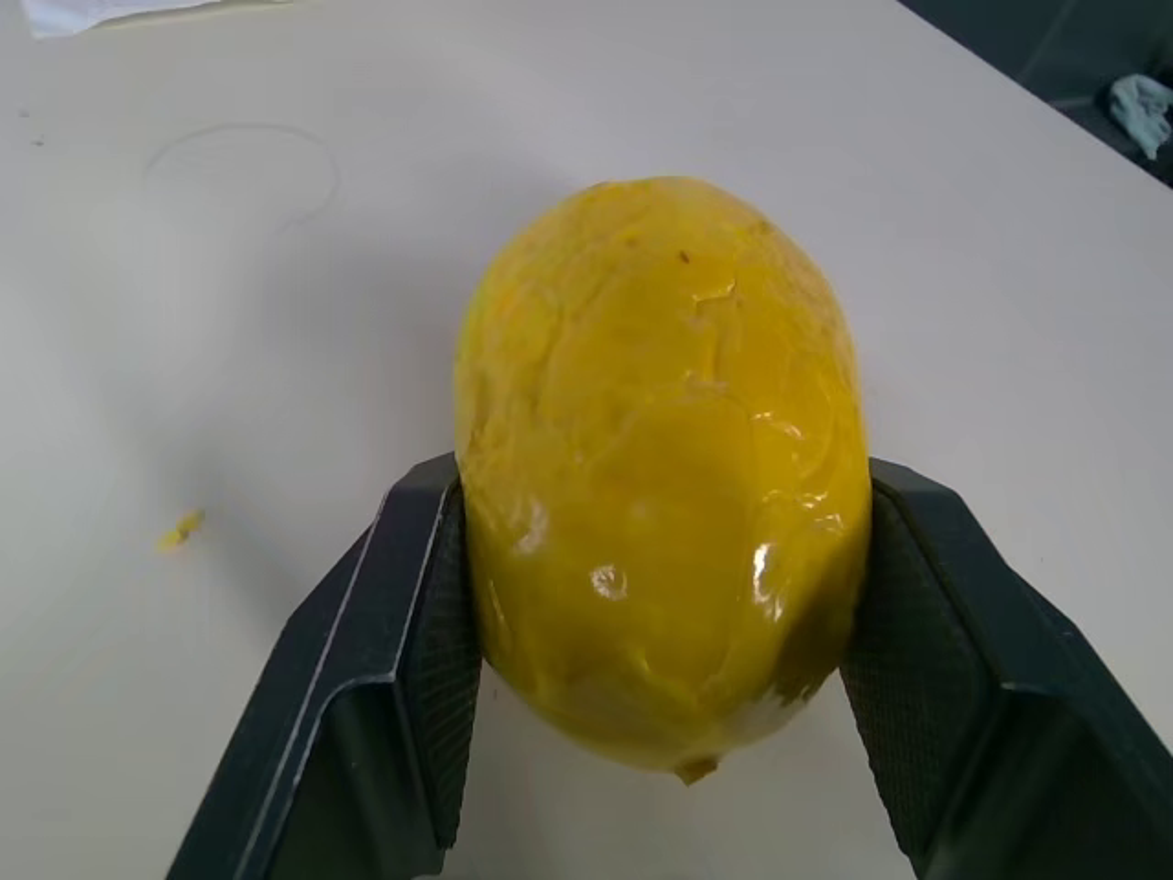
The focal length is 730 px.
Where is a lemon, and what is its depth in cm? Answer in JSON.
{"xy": [662, 453], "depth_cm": 6.6}
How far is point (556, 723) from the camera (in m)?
0.073
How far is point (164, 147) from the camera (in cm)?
17.3
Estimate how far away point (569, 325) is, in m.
0.074
